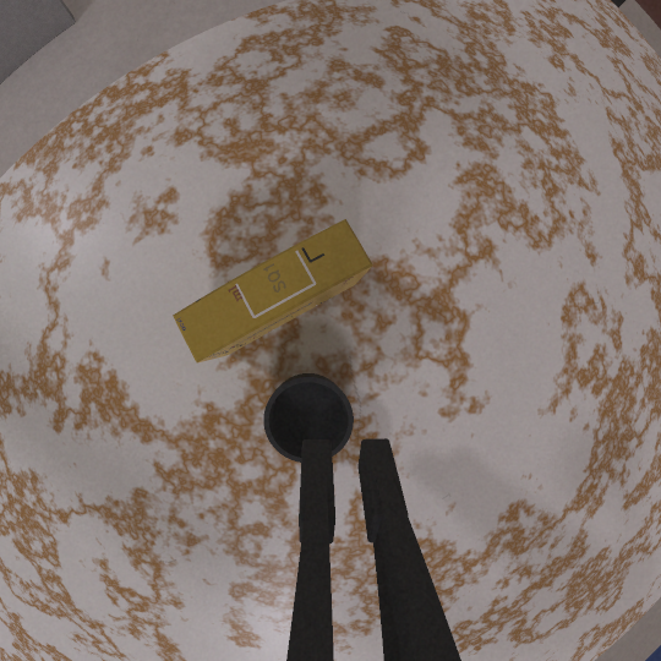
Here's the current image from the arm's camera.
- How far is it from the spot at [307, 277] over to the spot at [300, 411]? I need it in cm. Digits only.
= 6.3
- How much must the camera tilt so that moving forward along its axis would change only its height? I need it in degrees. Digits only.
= 4
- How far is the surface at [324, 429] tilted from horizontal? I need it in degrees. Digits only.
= 0
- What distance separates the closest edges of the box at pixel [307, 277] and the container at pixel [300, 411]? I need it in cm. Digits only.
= 2.0
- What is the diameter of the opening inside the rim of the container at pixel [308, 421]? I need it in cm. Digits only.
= 3.0
